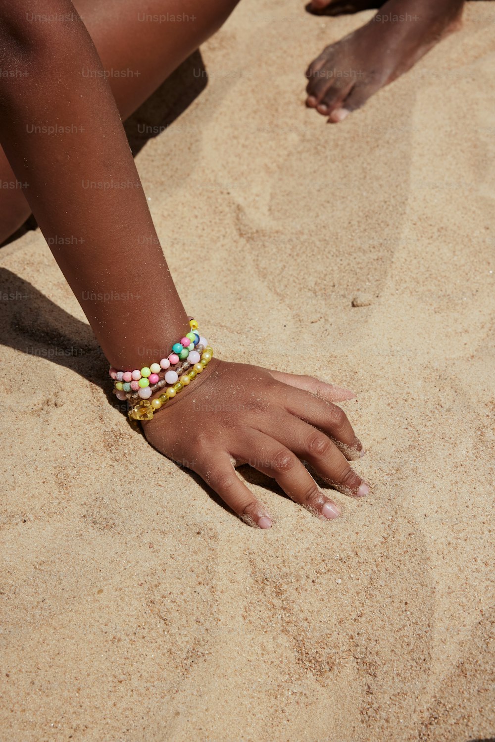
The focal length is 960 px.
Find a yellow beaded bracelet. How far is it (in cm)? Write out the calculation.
Location: (172, 391)
Opposite edges: (131, 419), (212, 355)
Apparent span = √((212 - 131)² + (419 - 355)²) = 103 px
Real span ≈ 5.8 cm
Depth = focal length × real span / apparent span = 960 × 5.8 / 103 = 54.1 cm
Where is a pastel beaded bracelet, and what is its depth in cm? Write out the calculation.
Location: (163, 375)
Opposite edges: (127, 401), (207, 343)
Apparent span = √((207 - 127)² + (401 - 343)²) = 99 px
Real span ≈ 5.4 cm
Depth = focal length × real span / apparent span = 960 × 5.4 / 99 = 52.4 cm
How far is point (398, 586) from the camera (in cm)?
48.4
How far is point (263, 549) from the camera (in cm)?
49.5
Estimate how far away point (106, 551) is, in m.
0.491
